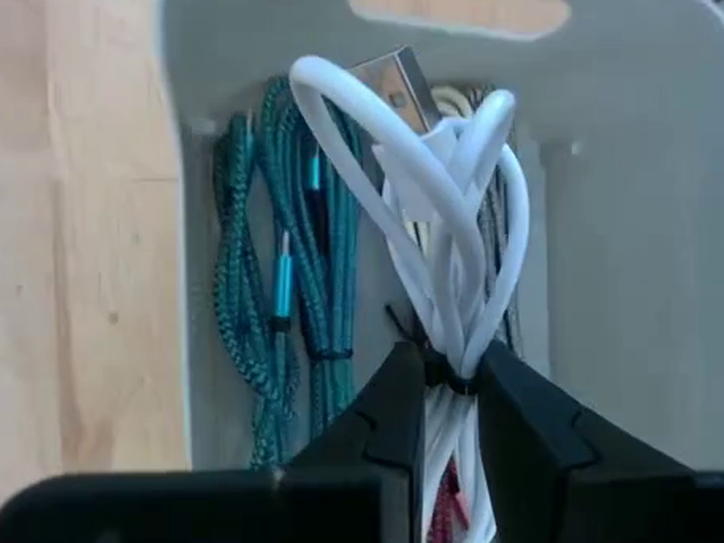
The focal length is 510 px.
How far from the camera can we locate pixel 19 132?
6.12 inches

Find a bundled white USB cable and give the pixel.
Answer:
[441, 187]

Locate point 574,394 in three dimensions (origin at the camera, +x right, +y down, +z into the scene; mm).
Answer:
(79, 46, 184)

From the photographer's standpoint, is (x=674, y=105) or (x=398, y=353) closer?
(x=398, y=353)

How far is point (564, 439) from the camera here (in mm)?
64

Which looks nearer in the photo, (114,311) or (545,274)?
(114,311)

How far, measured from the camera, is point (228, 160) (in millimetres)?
162

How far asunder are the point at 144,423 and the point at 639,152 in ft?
0.585

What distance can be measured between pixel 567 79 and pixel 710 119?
45 millimetres

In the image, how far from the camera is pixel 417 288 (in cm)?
10.3

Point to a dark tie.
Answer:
[433,361]

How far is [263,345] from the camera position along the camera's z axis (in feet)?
0.518

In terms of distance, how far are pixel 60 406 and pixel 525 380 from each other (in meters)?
0.139

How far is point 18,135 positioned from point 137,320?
0.207 feet

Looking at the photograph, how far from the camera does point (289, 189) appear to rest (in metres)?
0.158

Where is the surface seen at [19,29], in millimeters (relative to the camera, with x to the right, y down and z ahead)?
(-100, -71, 156)

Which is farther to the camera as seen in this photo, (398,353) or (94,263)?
(94,263)

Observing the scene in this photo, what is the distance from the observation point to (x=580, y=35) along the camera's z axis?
0.480 feet

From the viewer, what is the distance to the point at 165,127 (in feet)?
0.542
